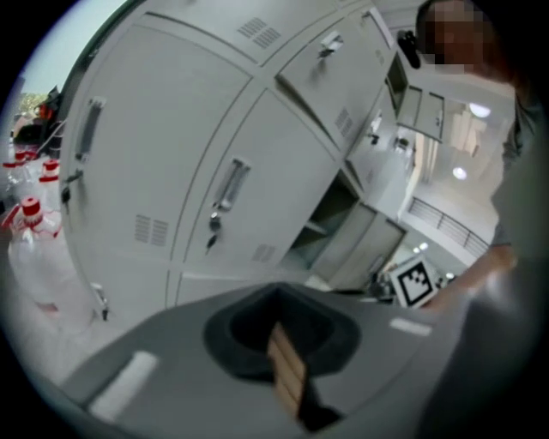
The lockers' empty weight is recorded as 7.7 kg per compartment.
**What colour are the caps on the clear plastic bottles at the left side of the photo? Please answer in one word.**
Red

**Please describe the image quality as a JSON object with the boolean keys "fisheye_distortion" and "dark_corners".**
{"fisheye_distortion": true, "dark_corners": true}

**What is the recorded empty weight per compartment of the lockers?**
7.7 kg

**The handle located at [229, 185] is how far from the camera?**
9.3 inches.

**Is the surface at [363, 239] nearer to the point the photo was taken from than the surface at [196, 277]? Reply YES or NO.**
NO.

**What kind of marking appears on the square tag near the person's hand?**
A black-and-white blocky marker pattern

